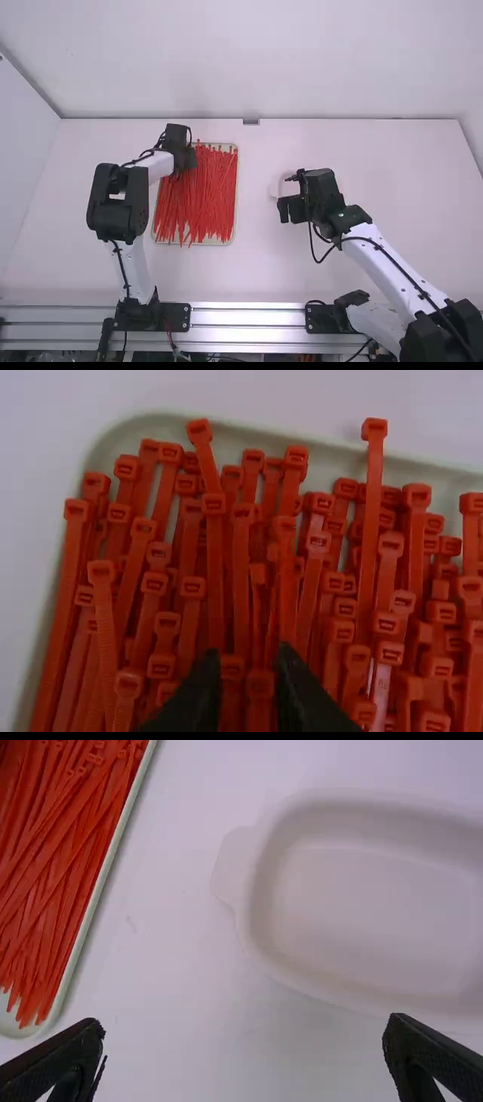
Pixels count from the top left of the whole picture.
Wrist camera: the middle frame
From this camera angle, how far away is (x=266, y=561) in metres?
0.12

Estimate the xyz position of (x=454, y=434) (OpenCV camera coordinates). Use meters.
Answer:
(0.096, -0.056, 0.136)

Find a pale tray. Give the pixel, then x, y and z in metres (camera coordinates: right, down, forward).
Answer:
(122, 433), at (-0.054, -0.051, 0.124)

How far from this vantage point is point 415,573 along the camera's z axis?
118 millimetres

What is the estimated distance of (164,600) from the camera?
0.365ft

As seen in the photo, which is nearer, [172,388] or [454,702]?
[454,702]

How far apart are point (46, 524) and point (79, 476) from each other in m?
0.03

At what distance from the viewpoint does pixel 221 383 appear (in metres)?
0.13

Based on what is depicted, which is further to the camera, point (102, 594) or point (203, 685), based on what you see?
point (102, 594)

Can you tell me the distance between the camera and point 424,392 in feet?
0.45

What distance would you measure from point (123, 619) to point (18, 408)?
107mm

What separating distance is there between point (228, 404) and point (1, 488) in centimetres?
10.5

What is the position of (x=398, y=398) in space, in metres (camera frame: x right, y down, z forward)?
(0.071, -0.073, 0.137)

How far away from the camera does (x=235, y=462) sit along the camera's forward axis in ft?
0.42

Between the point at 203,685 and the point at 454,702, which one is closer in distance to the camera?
the point at 203,685

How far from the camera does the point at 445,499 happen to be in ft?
0.43

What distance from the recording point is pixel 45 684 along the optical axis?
0.359 ft

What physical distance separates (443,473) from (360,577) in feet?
0.20
